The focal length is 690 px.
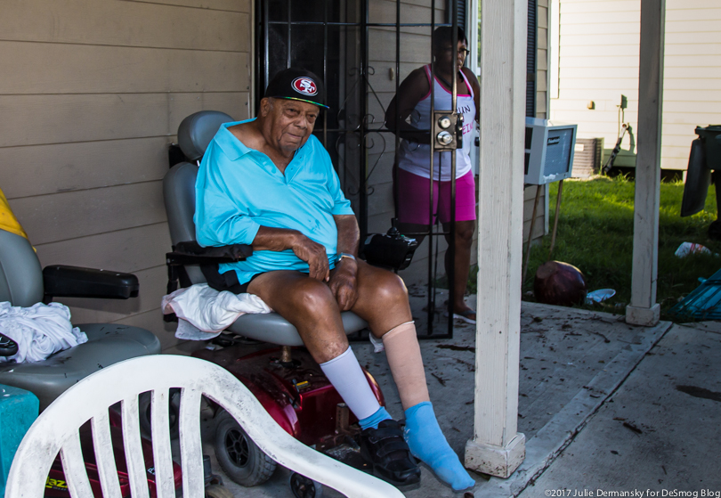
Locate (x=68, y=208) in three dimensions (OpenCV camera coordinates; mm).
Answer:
(-1098, -154, 2584)

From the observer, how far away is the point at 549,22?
6094mm

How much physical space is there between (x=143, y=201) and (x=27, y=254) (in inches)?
34.2

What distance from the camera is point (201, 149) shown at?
243cm

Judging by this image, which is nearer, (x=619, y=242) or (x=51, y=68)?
(x=51, y=68)

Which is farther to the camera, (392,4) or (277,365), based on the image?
(392,4)

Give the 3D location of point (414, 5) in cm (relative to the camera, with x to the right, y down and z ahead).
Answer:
(33, -147, 414)

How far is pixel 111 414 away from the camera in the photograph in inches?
72.6

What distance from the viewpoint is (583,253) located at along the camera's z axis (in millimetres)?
5477

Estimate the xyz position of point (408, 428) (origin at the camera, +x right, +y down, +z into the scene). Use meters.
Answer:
(0.15, 0.55, 2.11)

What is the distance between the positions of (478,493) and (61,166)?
6.09ft

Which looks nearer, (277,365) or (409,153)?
(277,365)

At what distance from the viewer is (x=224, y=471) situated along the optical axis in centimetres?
222

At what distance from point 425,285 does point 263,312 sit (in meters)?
2.41

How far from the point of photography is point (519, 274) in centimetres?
214

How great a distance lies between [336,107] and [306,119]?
130 cm

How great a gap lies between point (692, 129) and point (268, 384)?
885cm

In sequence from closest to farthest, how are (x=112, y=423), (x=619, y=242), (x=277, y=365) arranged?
(x=112, y=423) < (x=277, y=365) < (x=619, y=242)

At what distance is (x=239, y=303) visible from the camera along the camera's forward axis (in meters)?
2.17

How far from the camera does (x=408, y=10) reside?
4.09 meters

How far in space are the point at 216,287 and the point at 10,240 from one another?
0.64 meters

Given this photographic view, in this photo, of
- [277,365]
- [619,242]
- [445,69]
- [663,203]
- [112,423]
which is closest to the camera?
[112,423]

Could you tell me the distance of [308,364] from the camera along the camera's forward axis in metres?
2.33
